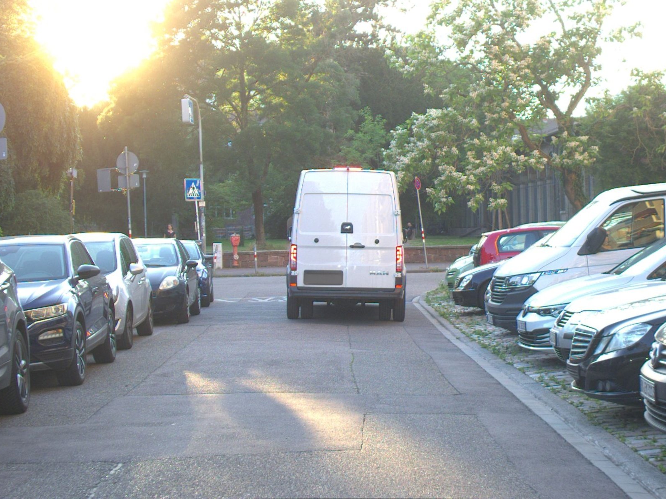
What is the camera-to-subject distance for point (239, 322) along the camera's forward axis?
23.7m

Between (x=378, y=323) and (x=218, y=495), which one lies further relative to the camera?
(x=378, y=323)

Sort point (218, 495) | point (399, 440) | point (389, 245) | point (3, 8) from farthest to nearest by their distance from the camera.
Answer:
point (3, 8) → point (389, 245) → point (399, 440) → point (218, 495)

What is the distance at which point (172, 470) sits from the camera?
8997 millimetres

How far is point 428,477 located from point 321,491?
81cm

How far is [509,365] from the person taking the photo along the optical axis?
54.0 feet

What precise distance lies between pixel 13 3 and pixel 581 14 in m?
20.5

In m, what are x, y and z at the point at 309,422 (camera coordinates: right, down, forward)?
(-0.19, 1.35, 11.19)

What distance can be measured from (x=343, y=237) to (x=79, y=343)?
9.69 m

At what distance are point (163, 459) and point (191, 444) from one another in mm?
648

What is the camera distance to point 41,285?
1454 cm

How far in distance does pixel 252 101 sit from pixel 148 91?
458 inches

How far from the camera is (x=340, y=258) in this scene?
2349 centimetres

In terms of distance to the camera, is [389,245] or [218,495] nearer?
[218,495]

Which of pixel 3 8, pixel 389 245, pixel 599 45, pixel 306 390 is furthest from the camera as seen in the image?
pixel 3 8

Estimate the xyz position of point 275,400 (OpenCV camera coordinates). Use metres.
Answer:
(-0.51, 1.33, 12.68)

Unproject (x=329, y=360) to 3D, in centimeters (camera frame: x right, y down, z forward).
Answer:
(-4, 128, 1653)

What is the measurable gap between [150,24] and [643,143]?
2463cm

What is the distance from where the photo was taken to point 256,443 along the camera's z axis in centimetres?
1002

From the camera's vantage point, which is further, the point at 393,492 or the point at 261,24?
the point at 261,24

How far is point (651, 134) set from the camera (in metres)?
62.0

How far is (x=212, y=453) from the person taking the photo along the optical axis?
9.66 m

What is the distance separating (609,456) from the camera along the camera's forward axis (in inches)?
389
